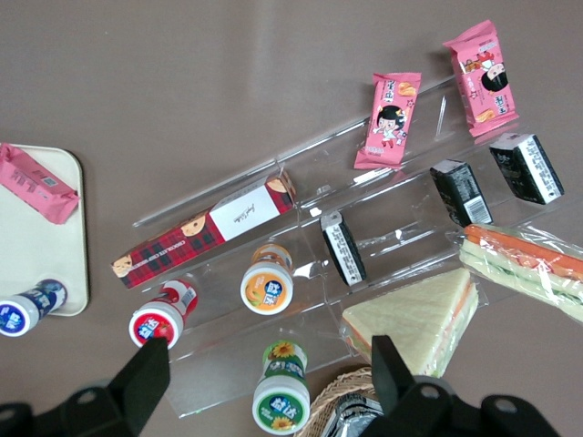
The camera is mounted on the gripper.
Q1. Depth reading at the sandwich located at (523, 269) (centimeters)?
A1. 32.1 centimeters

Q2. Is pixel (501, 412) more remote from the camera than pixel (557, 392)? (yes/no)
A2. no

Q3. Looking at this photo, what's the depth of pixel (308, 290) (centimeters)?
A3. 51.5 centimeters

Q4. How much farther from the viewer is pixel (314, 389) than pixel (188, 57) (centimeters)?
A4. 10.8 centimeters

